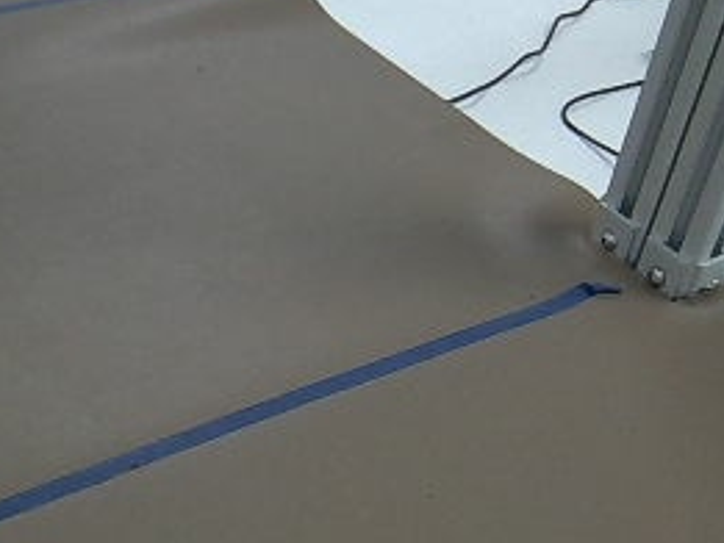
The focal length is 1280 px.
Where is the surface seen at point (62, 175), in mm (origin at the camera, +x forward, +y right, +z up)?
(675, -158, 51)

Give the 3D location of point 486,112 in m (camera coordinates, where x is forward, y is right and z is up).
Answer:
(1.020, 0.093, 0.120)

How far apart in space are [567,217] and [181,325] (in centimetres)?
22.9

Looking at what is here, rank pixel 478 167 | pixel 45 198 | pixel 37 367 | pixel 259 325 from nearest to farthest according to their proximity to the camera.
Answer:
1. pixel 37 367
2. pixel 259 325
3. pixel 45 198
4. pixel 478 167

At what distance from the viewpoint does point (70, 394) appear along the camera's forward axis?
53.7 centimetres

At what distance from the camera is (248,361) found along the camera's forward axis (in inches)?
22.51

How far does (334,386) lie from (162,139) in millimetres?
219

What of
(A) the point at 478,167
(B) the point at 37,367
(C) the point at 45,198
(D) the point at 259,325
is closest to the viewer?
(B) the point at 37,367

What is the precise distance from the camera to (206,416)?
53.9cm

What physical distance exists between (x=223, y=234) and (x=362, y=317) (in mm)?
90

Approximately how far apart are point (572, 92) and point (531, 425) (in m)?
0.55

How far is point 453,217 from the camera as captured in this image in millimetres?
692

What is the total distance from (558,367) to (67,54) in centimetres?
36.9

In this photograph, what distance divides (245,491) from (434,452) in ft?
0.28

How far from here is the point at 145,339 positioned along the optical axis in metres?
0.57

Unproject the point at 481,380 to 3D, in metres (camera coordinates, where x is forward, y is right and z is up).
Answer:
(0.584, 0.053, -0.049)

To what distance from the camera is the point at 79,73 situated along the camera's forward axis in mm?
766

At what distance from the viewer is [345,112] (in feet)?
2.52

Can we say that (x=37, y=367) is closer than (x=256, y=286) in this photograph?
Yes

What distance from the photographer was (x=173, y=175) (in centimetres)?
68.9

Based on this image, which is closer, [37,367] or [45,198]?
[37,367]

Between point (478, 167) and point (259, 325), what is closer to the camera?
point (259, 325)

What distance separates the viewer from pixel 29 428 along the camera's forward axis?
0.52m
